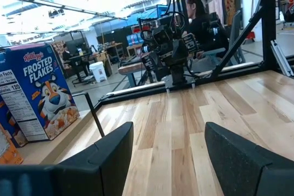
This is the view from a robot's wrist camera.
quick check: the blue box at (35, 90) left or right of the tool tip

left

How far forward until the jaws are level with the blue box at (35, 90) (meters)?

0.117

